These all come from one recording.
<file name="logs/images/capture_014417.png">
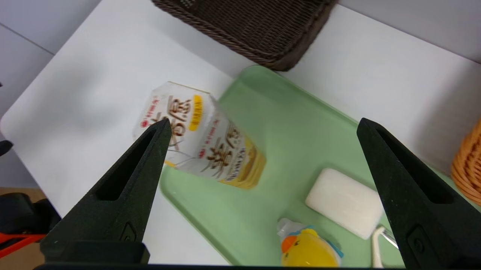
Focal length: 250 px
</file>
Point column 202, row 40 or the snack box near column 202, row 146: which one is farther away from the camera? Point column 202, row 40.
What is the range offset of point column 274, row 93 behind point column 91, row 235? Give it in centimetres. 33.6 cm.
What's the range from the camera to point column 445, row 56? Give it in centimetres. 34.6 cm.
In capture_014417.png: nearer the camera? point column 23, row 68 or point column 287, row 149 Point column 287, row 149.
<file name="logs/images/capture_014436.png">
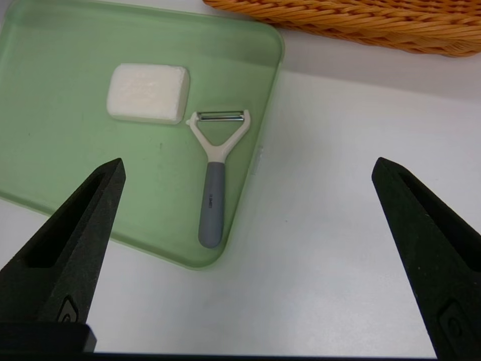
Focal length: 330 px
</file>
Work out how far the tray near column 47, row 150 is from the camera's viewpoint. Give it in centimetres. 38.7 cm.
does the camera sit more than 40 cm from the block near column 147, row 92 Nope.
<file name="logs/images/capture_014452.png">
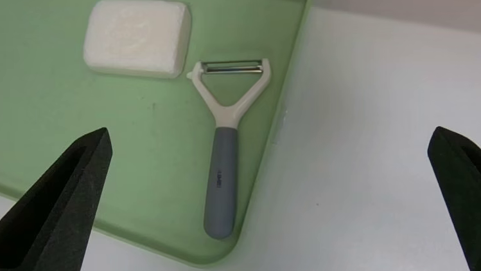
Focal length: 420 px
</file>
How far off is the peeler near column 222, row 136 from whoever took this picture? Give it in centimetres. 32.5 cm.
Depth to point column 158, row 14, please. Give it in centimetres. 34.2 cm.
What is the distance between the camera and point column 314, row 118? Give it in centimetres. 32.9 cm.
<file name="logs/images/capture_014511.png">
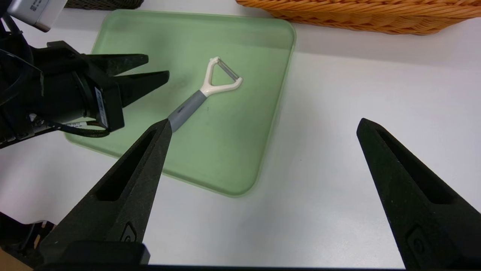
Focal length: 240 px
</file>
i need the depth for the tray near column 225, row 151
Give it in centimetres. 35.3 cm.
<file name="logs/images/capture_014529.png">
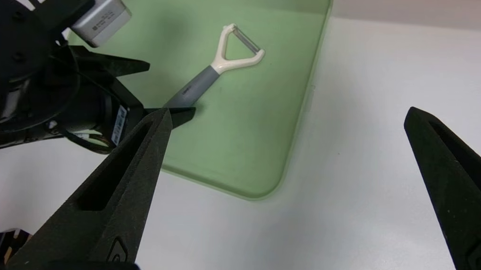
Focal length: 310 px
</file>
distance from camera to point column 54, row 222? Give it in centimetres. 7.0 cm.
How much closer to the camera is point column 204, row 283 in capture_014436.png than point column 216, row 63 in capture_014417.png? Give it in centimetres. 11.3 cm.
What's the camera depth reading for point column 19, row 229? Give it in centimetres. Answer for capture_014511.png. 54.3 cm.
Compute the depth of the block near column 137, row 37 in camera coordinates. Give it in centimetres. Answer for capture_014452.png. 34.3 cm.
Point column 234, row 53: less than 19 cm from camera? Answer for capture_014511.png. Nope.
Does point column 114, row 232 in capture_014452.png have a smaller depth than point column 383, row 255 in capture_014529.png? Nope.
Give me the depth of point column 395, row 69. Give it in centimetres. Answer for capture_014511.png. 31.1 cm.
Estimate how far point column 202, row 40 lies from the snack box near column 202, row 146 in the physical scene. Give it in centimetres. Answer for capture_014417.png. 34.8 cm.
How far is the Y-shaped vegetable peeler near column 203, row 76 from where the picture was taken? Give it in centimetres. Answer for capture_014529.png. 37.0 cm.
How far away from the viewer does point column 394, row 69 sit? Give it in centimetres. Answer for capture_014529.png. 30.8 cm.
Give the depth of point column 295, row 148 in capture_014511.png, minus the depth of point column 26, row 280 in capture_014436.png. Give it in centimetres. 25.8 cm.
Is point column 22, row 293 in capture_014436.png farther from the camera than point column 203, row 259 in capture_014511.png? Nope.
